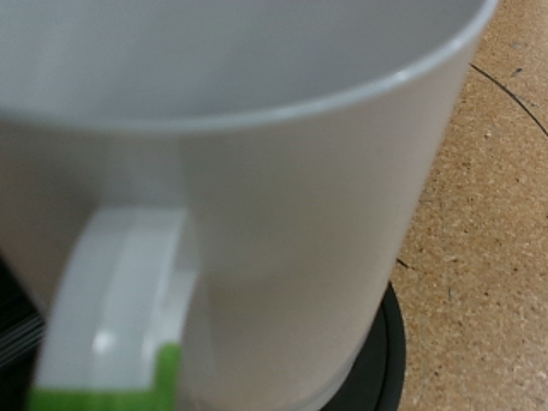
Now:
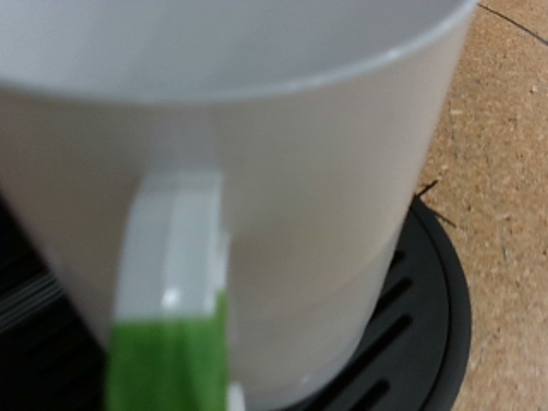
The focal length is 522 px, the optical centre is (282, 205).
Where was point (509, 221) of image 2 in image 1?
[456, 263]
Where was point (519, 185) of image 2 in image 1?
[468, 228]
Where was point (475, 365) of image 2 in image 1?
[416, 401]
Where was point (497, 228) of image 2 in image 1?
[445, 269]
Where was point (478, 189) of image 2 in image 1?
[430, 231]
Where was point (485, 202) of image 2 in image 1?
[435, 245]
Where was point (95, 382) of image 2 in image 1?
out of view
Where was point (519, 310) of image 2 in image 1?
[460, 349]
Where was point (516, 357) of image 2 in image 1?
[454, 393]
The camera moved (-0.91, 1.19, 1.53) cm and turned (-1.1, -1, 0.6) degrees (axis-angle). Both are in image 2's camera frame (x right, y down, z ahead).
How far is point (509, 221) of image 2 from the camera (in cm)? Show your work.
In image 1: (456, 263)
Lens distortion: small
Corrected for the turn = (456, 263) rotated by (1.1, 1, -0.6) degrees = (466, 251)
Shift in x = 466 - 509 = -43 px
Pixels from centre = 466 - 282 = 184 px
Depth = (focal length * move right - pixels from centre * move ahead) / shift = (522 * (-0.91) - 184 * 1.53) / (-43) = (-475.02 - 281.52) / (-43) = -756.54 / (-43) = 17.6 cm
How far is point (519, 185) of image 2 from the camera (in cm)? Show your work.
In image 1: (468, 228)
Lens distortion: small
Corrected for the turn = (468, 228) rotated by (1.1, 1, -0.6) degrees = (478, 216)
Shift in x = 478 - 519 = -41 px
Pixels from centre = 478 - 282 = 196 px
Depth = (focal length * move right - pixels from centre * move ahead) / shift = (522 * (-0.91) - 196 * 1.53) / (-41) = (-475.02 - 299.88) / (-41) = -774.9 / (-41) = 18.9 cm
